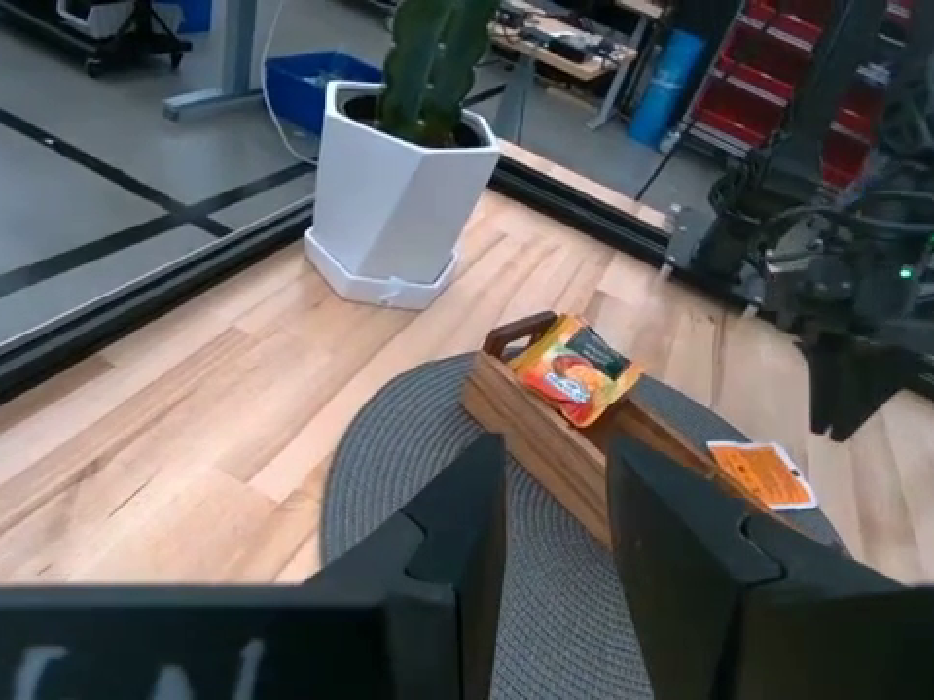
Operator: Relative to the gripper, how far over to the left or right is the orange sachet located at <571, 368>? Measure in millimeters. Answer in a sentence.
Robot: The TCP must translate sideways to align with the orange sachet located at <571, 368>, by 35 mm to the right.
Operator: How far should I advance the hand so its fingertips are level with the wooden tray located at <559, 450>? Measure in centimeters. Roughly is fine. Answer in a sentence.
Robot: Moving straight along its axis, the tool tip reaches the level of the wooden tray located at <559, 450> after 25 cm.
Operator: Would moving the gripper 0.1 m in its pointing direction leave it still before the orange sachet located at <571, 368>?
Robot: Yes.
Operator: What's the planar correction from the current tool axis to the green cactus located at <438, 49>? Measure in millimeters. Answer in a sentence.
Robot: Aligning the claw with the green cactus located at <438, 49> in the gripper's own frame takes 53 mm to the left and 105 mm up.
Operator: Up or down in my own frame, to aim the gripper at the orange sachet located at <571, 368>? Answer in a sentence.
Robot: For pointing at the orange sachet located at <571, 368>, the required vertical shift in the gripper's own frame is down.
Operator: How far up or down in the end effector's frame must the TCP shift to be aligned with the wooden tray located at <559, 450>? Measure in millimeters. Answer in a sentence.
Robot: The up/down offset of the wooden tray located at <559, 450> from the tool axis, in the end effector's frame, is 135 mm down.
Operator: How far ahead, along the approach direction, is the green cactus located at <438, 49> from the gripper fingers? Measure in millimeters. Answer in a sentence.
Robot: Ignoring sideways offset, the green cactus located at <438, 49> is ahead of the fingertips along the approach axis by 368 mm.
